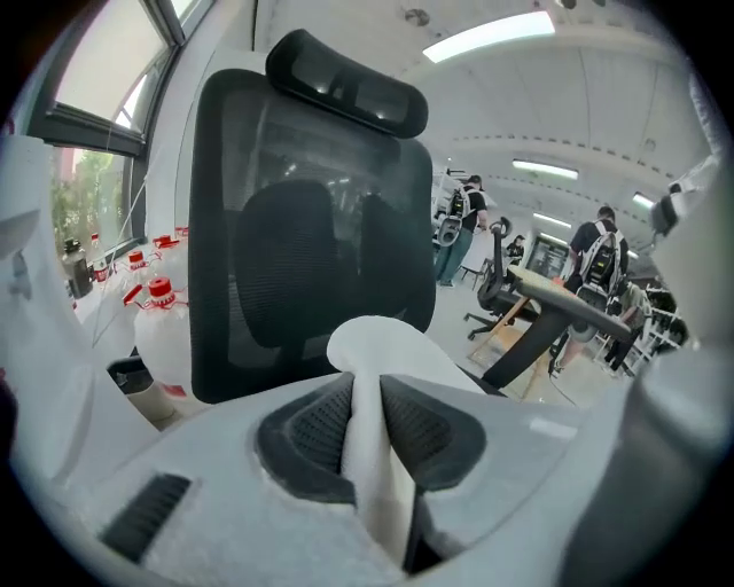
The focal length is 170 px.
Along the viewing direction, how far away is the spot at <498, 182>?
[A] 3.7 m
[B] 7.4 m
[A] 3.7 m
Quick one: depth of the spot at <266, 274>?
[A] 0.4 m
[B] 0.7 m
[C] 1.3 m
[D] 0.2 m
[D] 0.2 m
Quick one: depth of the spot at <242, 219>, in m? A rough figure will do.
0.2 m
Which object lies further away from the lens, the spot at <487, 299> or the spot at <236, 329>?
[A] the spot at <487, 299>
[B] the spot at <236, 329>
[A] the spot at <487, 299>
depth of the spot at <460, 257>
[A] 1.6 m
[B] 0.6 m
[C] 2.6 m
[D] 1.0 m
[C] 2.6 m
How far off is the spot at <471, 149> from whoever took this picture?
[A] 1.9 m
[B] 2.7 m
[B] 2.7 m
